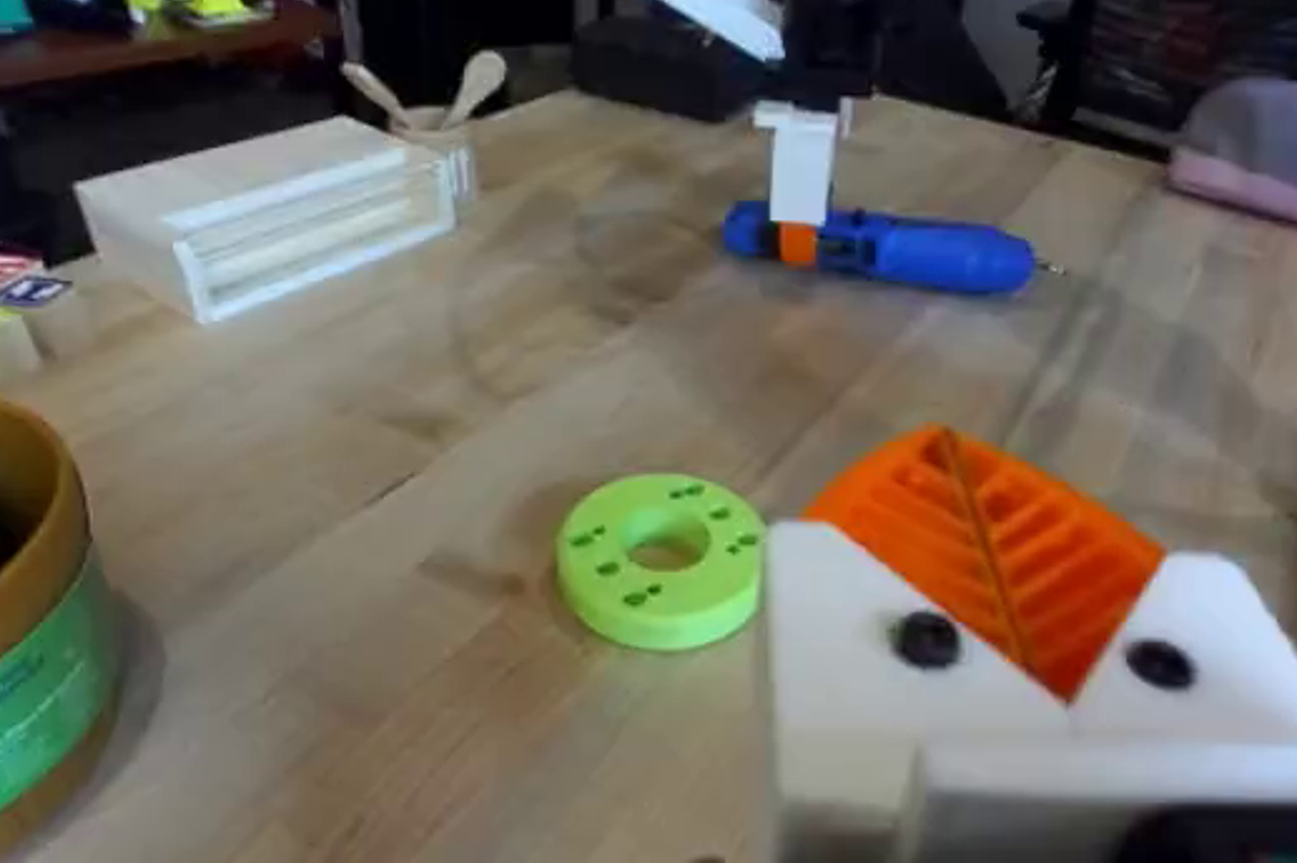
Operator: Along its longest axis, how long is the white slotted box (cm)? No need to be exact. Just the number.
Robot: 24
Operator: Who's closer to the camera, the lime-green disc or the white slotted box?
Robot: lime-green disc
